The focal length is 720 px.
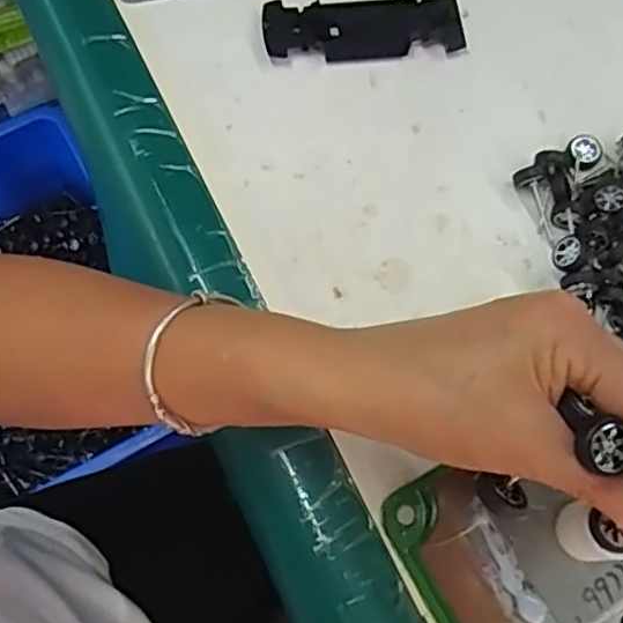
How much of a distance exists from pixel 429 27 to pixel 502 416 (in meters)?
0.301

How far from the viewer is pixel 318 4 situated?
459mm

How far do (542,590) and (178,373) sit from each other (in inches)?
7.10

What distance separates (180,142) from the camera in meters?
0.427

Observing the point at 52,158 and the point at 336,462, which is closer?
the point at 336,462

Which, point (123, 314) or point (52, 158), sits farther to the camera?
point (52, 158)

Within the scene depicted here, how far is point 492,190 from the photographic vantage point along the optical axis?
1.394ft

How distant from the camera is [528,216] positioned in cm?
41.9

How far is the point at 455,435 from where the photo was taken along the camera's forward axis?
248 millimetres

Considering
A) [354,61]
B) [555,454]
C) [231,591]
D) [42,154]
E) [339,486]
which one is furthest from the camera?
[42,154]

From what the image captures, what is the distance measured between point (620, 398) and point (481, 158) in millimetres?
220

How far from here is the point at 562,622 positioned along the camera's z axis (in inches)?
12.16

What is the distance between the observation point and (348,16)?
18.16 inches

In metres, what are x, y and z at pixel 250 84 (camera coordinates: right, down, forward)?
(-0.038, -0.140, 0.439)

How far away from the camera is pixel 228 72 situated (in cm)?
44.7

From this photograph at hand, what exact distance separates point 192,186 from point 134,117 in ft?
0.194

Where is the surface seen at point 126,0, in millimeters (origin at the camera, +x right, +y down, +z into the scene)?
(-121, -203, 462)

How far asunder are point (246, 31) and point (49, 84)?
613 mm

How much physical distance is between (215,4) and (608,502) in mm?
380

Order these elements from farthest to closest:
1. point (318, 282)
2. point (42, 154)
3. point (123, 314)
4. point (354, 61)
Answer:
point (42, 154), point (354, 61), point (318, 282), point (123, 314)

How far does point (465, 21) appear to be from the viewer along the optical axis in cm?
46.9

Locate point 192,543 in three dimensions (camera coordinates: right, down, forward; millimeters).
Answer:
(-100, 193, 602)
